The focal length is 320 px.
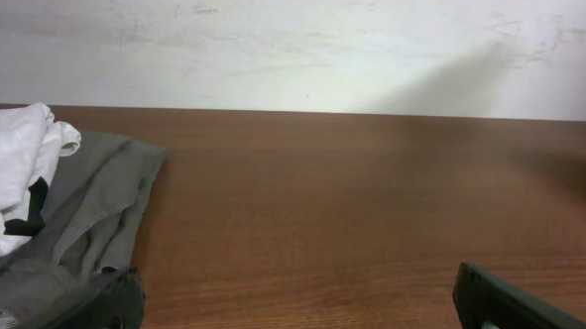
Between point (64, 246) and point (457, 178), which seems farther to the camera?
point (457, 178)

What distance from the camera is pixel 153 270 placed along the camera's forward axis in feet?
0.961

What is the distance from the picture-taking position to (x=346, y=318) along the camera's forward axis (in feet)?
0.877

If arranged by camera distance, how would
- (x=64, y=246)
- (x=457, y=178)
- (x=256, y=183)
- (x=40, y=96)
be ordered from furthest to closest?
(x=40, y=96) > (x=457, y=178) > (x=256, y=183) > (x=64, y=246)

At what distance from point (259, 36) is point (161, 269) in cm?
41.2

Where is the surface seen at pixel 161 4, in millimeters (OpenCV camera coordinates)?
(-207, -251, 510)

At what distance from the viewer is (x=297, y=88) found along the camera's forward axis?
0.611 meters

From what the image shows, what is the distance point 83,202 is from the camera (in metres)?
0.293

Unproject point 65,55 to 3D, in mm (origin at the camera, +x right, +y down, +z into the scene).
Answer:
(-371, -177, 533)

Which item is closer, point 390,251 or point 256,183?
point 390,251

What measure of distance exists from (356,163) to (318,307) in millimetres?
258

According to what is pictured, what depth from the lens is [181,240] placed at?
32.7 cm

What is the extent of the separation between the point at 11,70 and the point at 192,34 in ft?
0.989

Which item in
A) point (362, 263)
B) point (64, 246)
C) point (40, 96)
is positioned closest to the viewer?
point (64, 246)

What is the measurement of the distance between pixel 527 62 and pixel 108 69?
31.45 inches

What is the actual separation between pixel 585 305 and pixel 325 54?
1.621 ft

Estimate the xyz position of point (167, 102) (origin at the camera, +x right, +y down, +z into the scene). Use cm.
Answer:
(-22.9, -11.3, 59.3)

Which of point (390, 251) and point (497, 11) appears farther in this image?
point (497, 11)

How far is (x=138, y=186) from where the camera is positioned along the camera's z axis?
14.16 inches

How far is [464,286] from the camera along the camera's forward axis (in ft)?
0.291

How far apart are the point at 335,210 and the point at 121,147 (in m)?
0.275

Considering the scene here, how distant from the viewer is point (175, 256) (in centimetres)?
30.9

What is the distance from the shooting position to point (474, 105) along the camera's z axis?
2.225 feet
